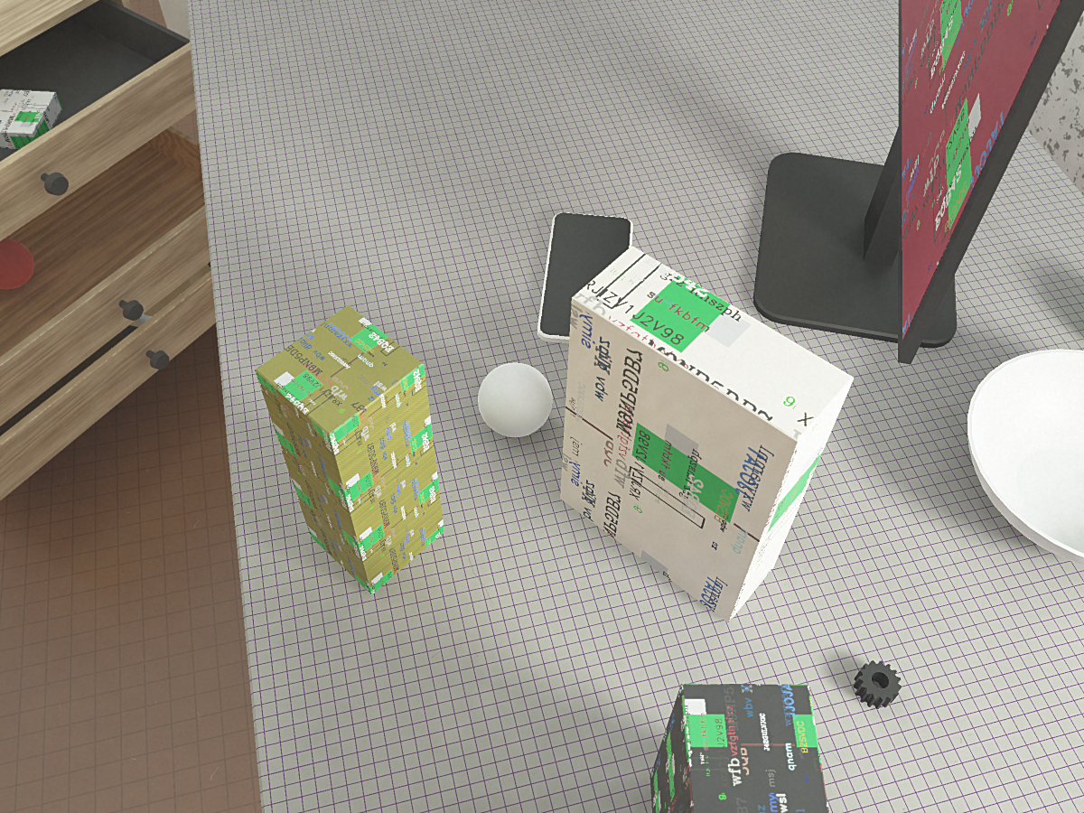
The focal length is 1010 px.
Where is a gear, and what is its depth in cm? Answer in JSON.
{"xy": [883, 679], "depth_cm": 66.5}
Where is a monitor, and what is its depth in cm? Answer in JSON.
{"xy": [943, 178], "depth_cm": 61.2}
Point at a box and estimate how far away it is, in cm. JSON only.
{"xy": [690, 427], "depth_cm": 57.8}
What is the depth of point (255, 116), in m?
1.013
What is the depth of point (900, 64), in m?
0.830
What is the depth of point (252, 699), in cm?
65.9
